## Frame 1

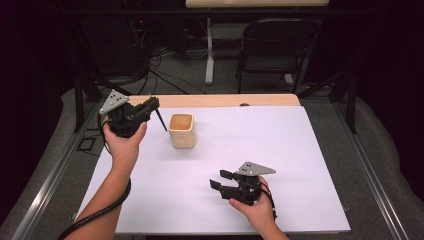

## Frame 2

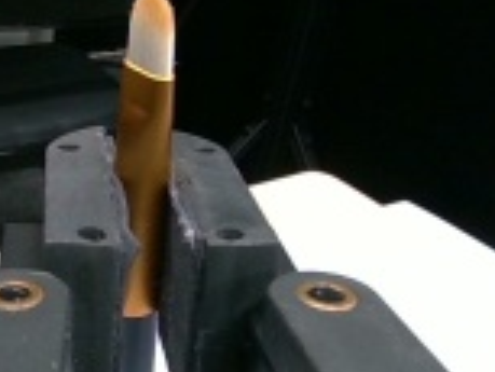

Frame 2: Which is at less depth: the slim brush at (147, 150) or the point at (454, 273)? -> The slim brush at (147, 150).
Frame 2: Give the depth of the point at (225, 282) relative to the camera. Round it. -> 8 cm.
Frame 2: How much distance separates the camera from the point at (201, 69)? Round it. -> 147 cm.
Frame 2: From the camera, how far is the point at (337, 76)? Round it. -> 154 cm.
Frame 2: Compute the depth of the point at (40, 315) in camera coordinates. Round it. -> 7 cm.
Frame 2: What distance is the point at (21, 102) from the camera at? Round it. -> 123 cm.
